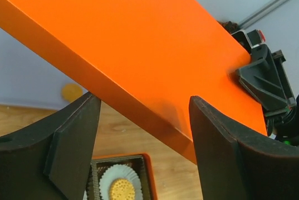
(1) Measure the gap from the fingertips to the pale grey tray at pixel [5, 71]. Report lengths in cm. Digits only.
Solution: 36.1
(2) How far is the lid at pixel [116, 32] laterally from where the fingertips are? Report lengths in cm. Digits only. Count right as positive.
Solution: -1.8
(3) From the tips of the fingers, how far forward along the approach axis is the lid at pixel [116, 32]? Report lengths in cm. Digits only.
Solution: 3.5
